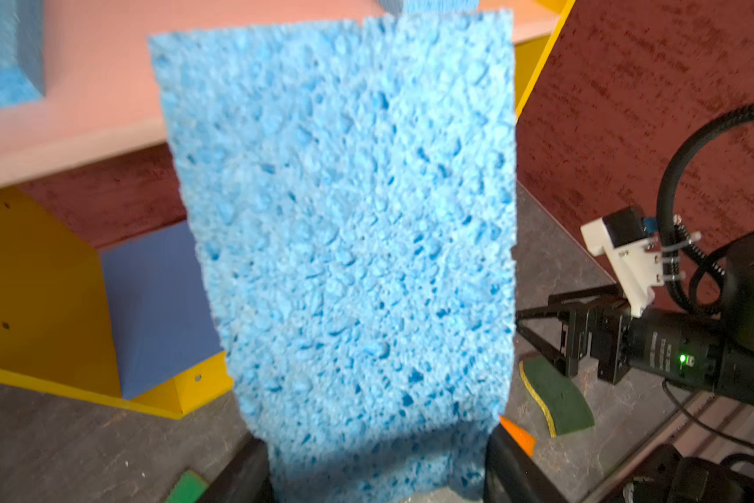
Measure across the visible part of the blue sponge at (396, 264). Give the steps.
Physical size: about 7.1 cm
Endpoints: (203, 280), (510, 256)
Apparent size = sqrt((510 - 203)^2 + (280 - 256)^2) = 308 px
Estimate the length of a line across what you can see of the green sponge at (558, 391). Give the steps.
Physical size: about 6.8 cm
Endpoints: (537, 403), (574, 384)
Apparent size = sqrt((574 - 537)^2 + (403 - 384)^2) = 42 px
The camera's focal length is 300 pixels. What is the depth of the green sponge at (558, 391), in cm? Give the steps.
Depth = focal length * physical size / apparent size = 300 * 6.8 / 42 = 48.6 cm
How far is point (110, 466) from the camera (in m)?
0.406
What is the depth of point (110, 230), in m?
0.574
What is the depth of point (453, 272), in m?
0.071
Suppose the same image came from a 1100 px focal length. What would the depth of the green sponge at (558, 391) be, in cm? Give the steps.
Depth = focal length * physical size / apparent size = 1100 * 6.8 / 42 = 178.1 cm
